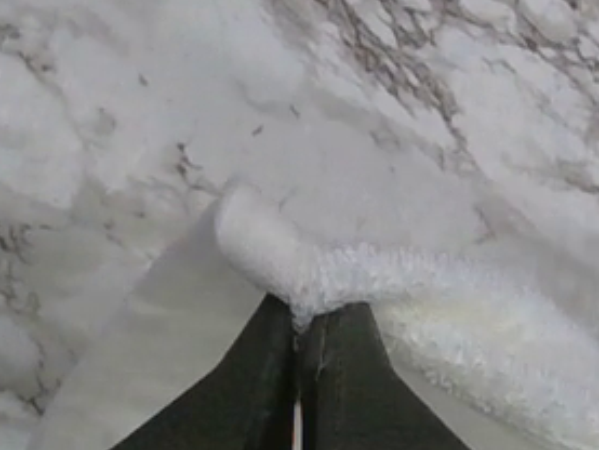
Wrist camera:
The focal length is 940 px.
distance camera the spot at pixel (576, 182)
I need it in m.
0.475 meters
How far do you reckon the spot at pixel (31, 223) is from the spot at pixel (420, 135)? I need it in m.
0.183 meters
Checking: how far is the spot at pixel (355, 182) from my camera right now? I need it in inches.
17.4 inches
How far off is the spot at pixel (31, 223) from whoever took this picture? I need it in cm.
40.5 centimeters
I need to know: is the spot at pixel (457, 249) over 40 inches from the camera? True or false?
False
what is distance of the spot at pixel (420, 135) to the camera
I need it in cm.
45.2 centimeters
